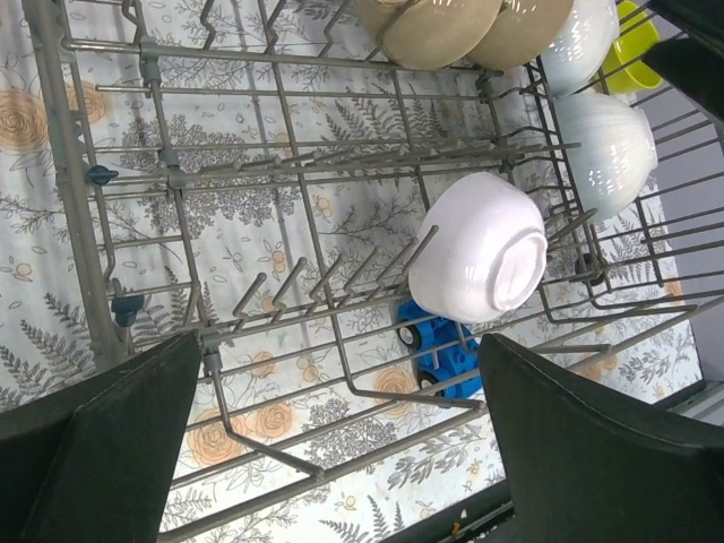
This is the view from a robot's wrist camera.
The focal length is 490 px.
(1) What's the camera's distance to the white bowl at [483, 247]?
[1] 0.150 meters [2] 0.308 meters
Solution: [2]
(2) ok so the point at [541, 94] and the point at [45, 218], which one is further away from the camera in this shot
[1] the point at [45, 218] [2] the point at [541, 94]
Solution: [2]
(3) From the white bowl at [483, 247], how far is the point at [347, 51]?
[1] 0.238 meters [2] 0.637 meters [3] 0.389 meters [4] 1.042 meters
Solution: [1]
